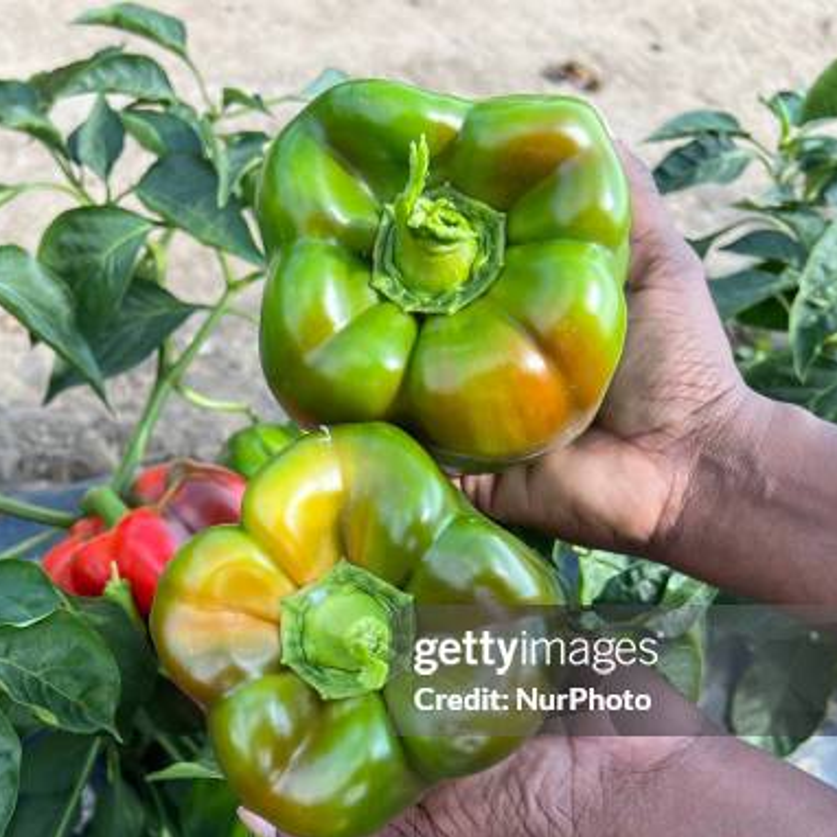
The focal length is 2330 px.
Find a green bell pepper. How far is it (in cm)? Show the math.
Position in the image: (340, 629)
Edge pixels: (301, 835), (384, 423)
Size in pixels = sqrt((384 - 301)**2 + (835 - 423)**2) = 420 px
Physical size ~ 9.6 cm
Distance = focal length * physical size / size in pixels = 2330 * 9.6 / 420 = 53.3 cm
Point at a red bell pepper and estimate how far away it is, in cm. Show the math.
Position in the image: (143, 529)
Edge pixels: (53, 581), (235, 474)
Size in pixels = sqrt((235 - 53)**2 + (581 - 474)**2) = 211 px
Physical size ~ 6.0 cm
Distance = focal length * physical size / size in pixels = 2330 * 6.0 / 211 = 66.3 cm
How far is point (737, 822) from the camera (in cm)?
50.4
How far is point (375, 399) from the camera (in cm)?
55.3
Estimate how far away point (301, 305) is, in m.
0.553
